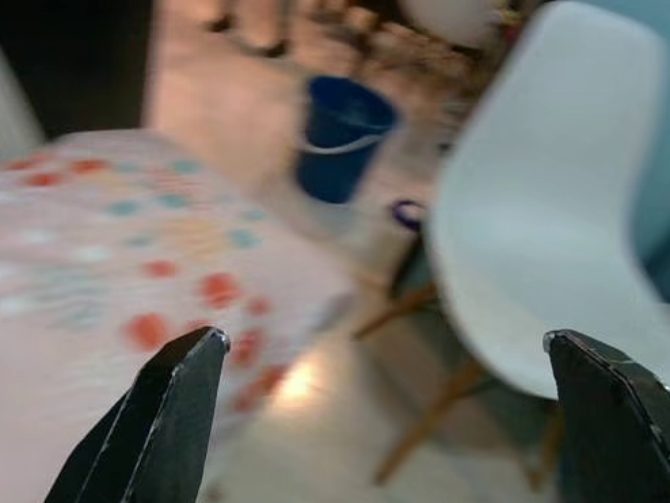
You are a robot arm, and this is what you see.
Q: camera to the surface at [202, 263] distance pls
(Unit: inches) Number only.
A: 19.2
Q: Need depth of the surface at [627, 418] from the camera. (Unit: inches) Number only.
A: 3.1
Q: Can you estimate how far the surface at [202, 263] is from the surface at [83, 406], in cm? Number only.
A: 17.1
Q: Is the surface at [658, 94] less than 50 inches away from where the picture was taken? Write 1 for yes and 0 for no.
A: 1
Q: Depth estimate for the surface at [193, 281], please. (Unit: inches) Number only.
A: 18.4
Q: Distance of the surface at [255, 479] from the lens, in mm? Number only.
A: 902
